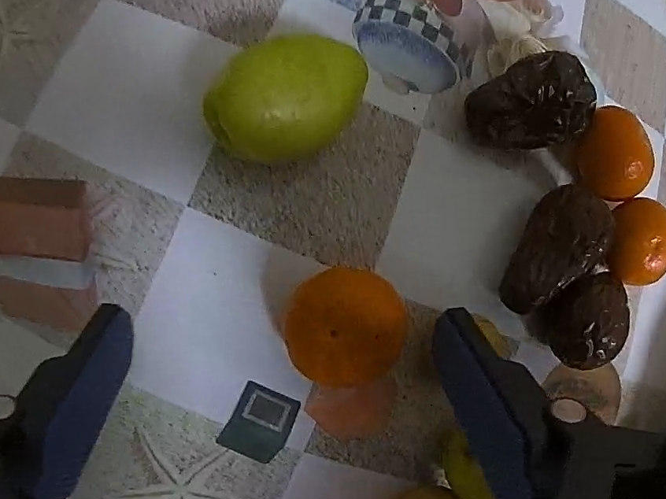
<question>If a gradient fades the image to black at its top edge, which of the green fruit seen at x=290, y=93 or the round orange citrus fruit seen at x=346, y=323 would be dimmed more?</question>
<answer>the green fruit</answer>
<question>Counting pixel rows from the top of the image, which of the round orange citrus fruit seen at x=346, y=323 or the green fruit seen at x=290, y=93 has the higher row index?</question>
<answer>the round orange citrus fruit</answer>
